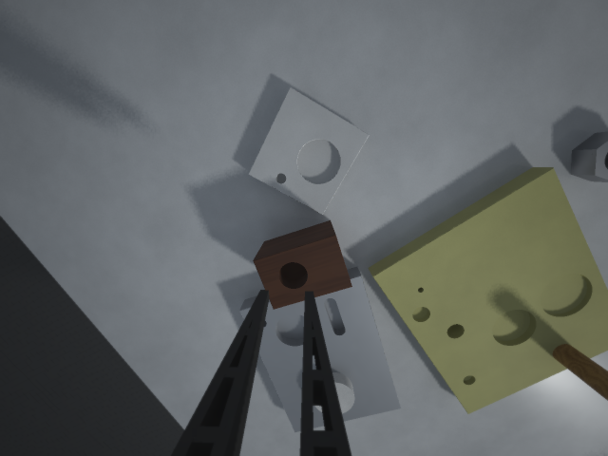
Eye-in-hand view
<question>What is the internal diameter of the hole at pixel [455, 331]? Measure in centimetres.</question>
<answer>1.5</answer>
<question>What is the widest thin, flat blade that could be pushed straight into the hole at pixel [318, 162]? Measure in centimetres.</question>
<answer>3.3</answer>
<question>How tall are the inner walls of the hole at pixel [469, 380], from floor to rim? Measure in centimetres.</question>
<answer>0.5</answer>
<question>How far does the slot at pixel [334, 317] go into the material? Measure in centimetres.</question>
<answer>0.8</answer>
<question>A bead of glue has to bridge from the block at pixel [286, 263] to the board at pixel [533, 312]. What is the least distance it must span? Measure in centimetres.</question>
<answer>2.2</answer>
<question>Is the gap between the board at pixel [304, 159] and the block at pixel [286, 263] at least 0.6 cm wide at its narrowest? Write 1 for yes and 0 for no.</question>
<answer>1</answer>
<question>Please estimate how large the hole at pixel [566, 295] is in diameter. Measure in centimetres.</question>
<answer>4.0</answer>
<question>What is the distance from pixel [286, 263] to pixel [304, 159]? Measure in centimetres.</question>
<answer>8.1</answer>
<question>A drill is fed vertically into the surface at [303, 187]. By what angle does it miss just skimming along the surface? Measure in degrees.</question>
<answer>90</answer>
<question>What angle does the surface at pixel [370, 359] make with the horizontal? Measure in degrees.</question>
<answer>0</answer>
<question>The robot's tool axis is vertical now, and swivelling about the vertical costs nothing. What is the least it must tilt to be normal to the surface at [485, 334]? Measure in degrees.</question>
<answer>0</answer>
